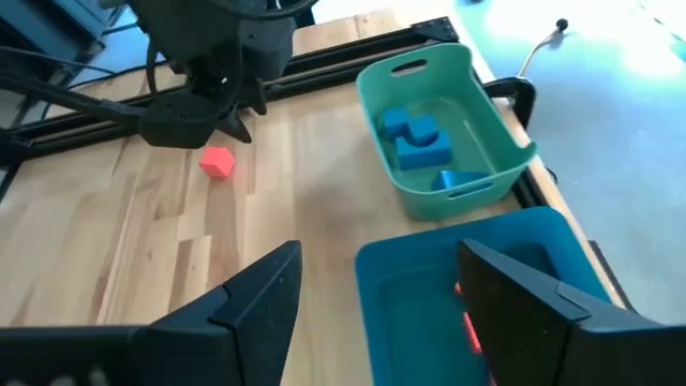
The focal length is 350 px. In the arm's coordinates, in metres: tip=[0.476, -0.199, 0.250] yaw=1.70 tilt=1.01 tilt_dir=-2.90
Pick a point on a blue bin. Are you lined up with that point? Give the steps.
Blue bin: pixel (429, 290)
Where the gripper would land if it went straight down: (409, 380)
Error right in the image ≈ 0.027 m
Error up in the image ≈ 0.081 m
Image right, in the arm's axes = (cos(yaw), sin(yaw)) = (cos(1.70), sin(1.70)) = (-0.129, 0.992)
Image up, in the arm's axes = (-sin(yaw), cos(yaw)) = (-0.992, -0.129)
Move = error right × image right + error up × image up = 0.027 × (-0.129, 0.992) + 0.081 × (-0.992, -0.129) = (-0.084, 0.016) m
Target = tip + move = (0.476, -0.199) + (-0.084, 0.016) = (0.392, -0.183) m
Length of the move = √((-0.084)² + 0.016²) = 0.086 m
Lined up (within 0.02 m)? 0.086 ≥ 0.02, so no
